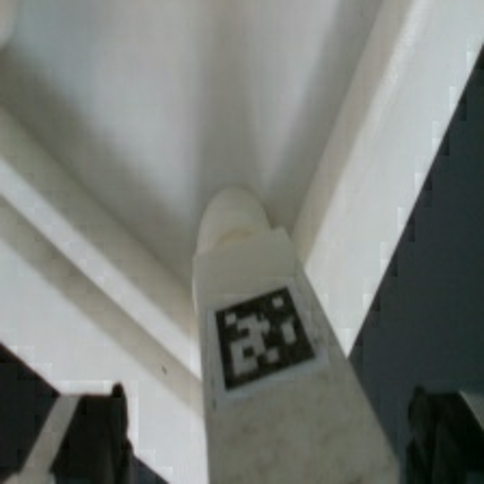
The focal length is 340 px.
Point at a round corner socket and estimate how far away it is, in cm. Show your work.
Pixel: (234, 214)
Edge pixels: (202, 224), (259, 205)
Size in pixels = sqrt((259 - 202)^2 + (224 - 205)^2) = 60 px
True size: about 2.3 cm
Depth = focal length * true size / size in pixels = 340 * 2.3 / 60 = 13.0 cm
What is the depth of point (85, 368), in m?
0.124
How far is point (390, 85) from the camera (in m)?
0.117
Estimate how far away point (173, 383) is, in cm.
12.8
